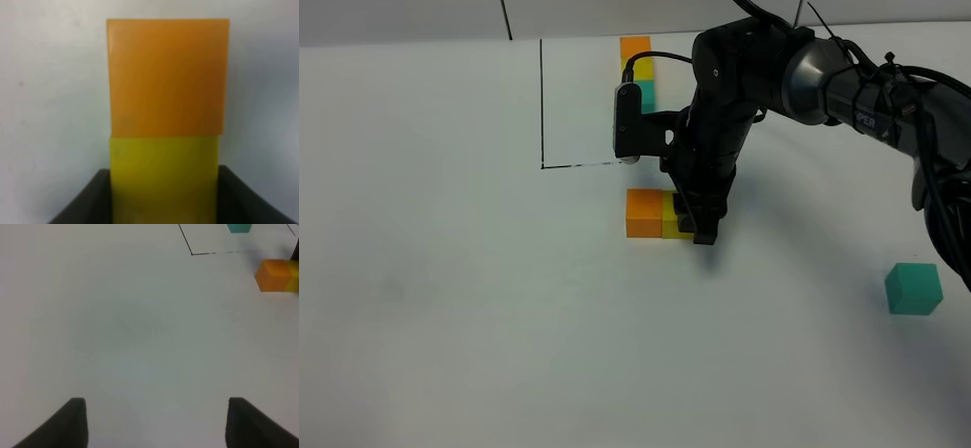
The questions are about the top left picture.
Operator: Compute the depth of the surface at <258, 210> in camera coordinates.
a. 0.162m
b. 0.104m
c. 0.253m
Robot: b
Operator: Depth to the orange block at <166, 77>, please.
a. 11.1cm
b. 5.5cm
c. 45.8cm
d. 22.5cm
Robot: a
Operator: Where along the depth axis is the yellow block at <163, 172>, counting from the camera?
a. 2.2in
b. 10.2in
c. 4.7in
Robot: c
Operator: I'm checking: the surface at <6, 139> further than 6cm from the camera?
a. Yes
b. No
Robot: a
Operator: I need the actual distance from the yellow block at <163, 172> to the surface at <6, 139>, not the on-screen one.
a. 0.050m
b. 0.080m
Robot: b
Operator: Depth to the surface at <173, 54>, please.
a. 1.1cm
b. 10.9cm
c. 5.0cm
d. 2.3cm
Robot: b
